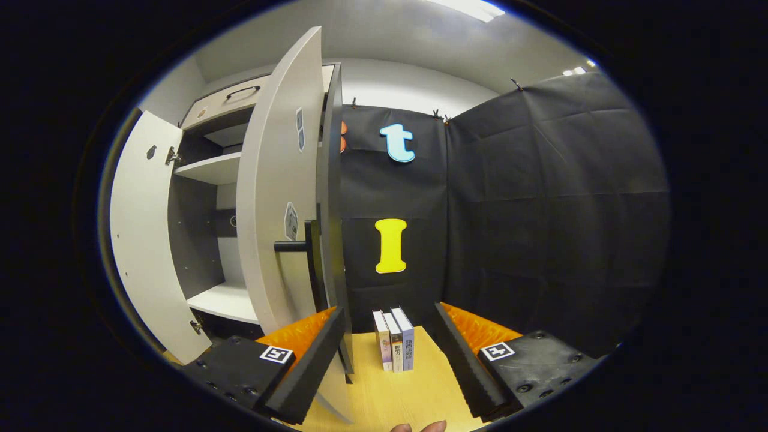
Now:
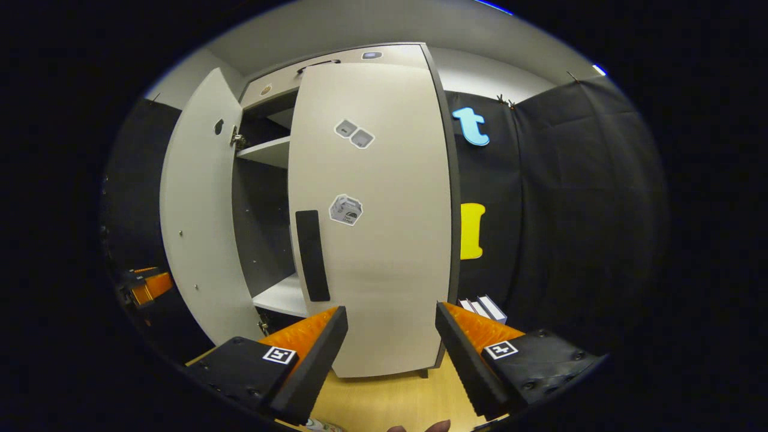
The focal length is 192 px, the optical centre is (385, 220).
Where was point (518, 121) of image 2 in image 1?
[449, 136]
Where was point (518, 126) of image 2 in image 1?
[449, 140]
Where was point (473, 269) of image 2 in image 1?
[397, 282]
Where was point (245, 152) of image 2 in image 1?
[182, 170]
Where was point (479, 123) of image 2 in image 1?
[406, 140]
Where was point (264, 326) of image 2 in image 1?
[199, 325]
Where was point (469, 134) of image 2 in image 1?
[393, 151]
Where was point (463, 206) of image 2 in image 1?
[379, 222]
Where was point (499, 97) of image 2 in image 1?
[435, 112]
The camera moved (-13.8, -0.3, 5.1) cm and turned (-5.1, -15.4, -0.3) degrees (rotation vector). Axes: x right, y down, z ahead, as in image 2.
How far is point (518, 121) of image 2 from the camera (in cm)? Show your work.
Match in image 1: (449, 136)
Lens distortion: too large to triangulate
Depth by eye ≈ 84.1 cm
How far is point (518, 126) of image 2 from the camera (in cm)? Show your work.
Match in image 1: (449, 140)
Lens distortion: too large to triangulate
Depth by eye ≈ 85.3 cm
